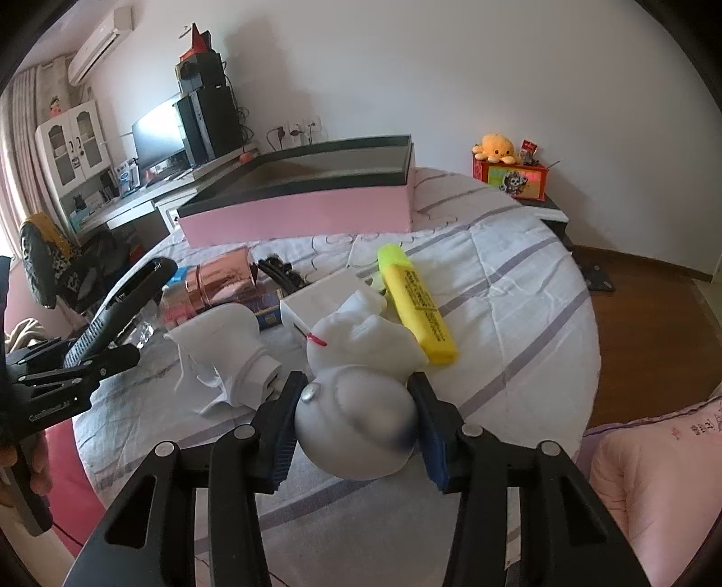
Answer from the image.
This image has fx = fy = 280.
<question>Camera distance of the spot at 141,322? Report lengths in cm.</question>
<answer>roughly 18.1cm</answer>
<question>nearer the camera? the spot at 505,454 or the spot at 376,362</question>
<answer>the spot at 505,454</answer>
<question>Which one is deeper in the image, the spot at 398,157 or the spot at 200,151?</question>
<answer>the spot at 200,151</answer>
